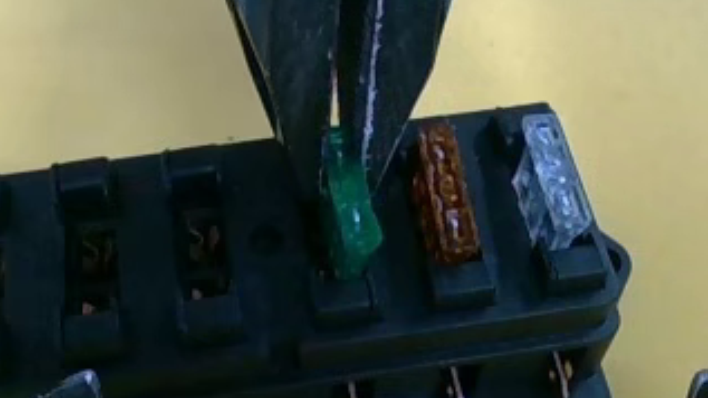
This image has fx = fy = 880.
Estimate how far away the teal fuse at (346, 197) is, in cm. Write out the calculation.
Physical size: about 1.8 cm
Edges: (332, 128), (361, 270)
Size in pixels = sqrt((361 - 332)^2 + (270 - 128)^2) = 145 px
Depth = focal length * physical size / size in pixels = 880 * 1.8 / 145 = 10.9 cm
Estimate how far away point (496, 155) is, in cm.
12.4
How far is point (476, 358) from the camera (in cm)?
11.5
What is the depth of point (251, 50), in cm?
10.1
